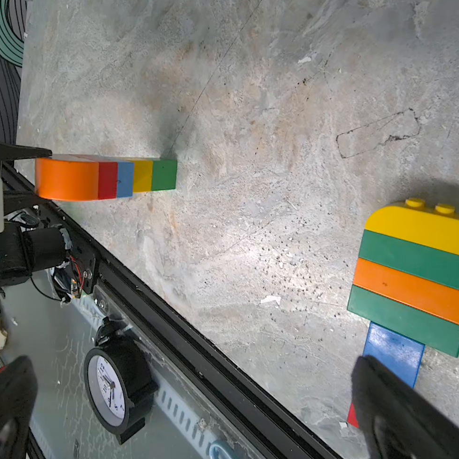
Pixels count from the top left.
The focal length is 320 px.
[request] How far should you strafe to line up with the green brick at x=441, y=334? Roughly is fine.
[reply] right 154 mm
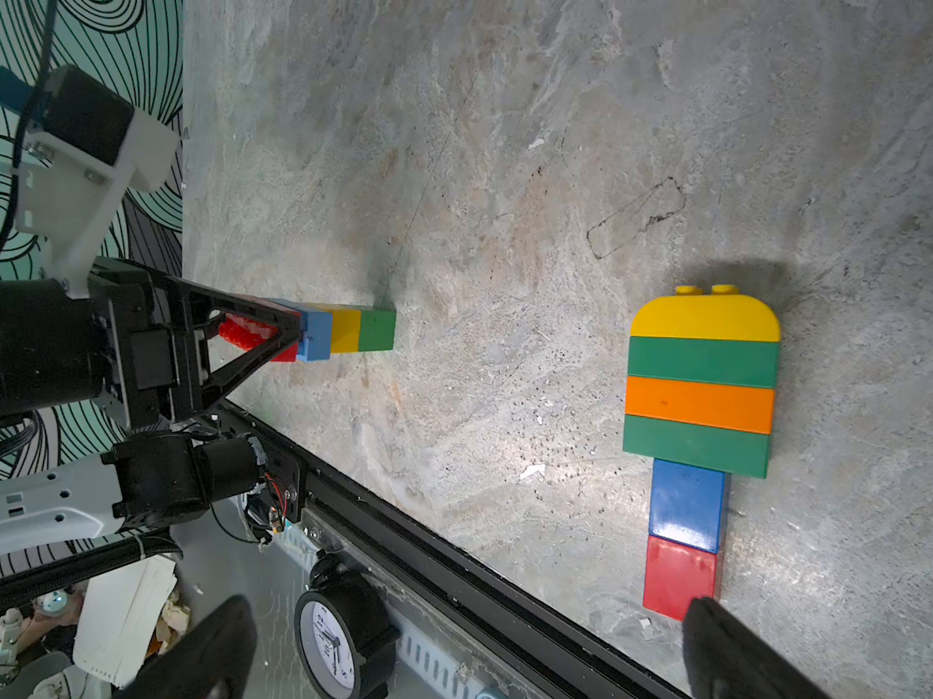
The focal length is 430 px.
[request] How far should you strafe to line up with the green brick at x=684, y=443? Roughly is fine.
[reply] right 107 mm
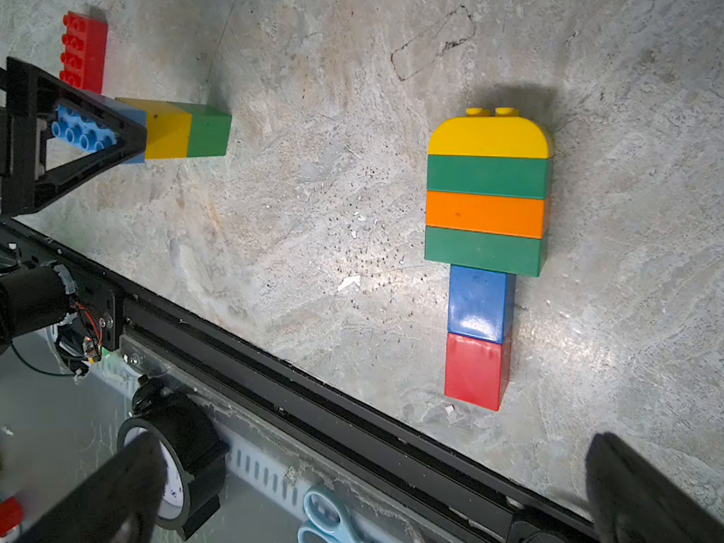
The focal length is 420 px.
[request] How far should you strafe to line up with the green brick at x=494, y=252? Roughly is fine.
[reply] right 66 mm
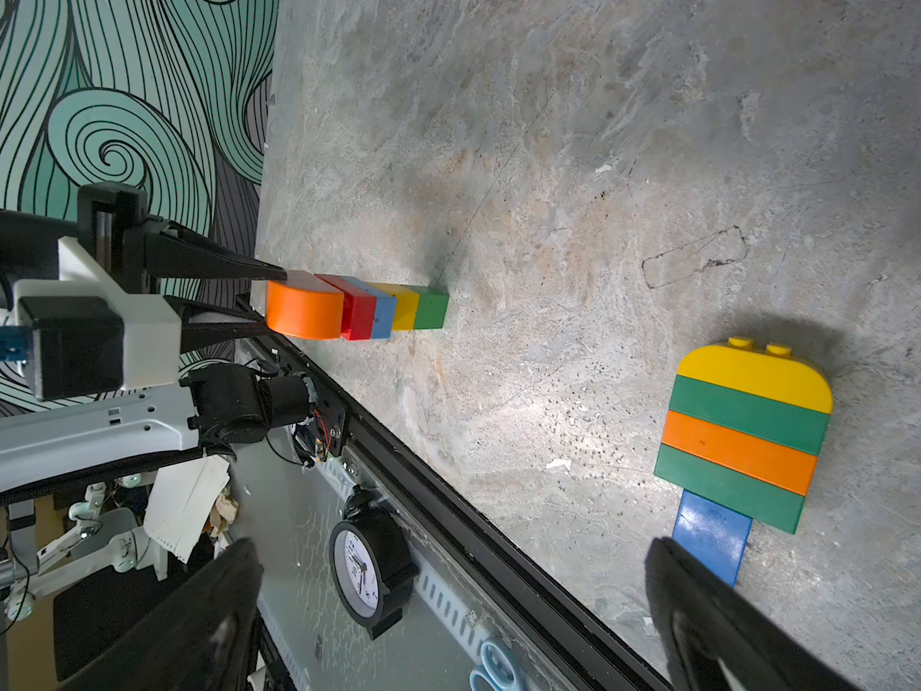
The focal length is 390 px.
[request] How far should you strafe to line up with the green brick at x=771, y=505? Roughly is fine.
[reply] right 159 mm
